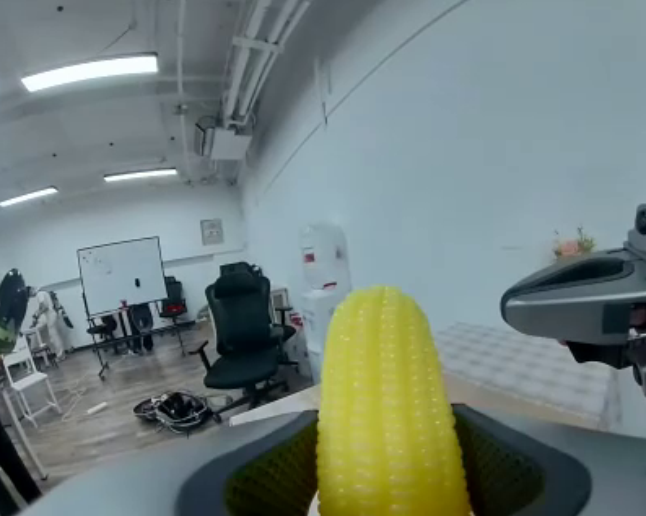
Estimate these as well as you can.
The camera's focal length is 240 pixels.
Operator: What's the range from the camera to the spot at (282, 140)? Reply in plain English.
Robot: Estimated at 2.81 m.
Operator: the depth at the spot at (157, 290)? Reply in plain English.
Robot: 3.35 m from the camera.
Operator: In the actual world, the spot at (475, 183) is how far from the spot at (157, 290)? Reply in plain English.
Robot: Roughly 3.96 m in a straight line.
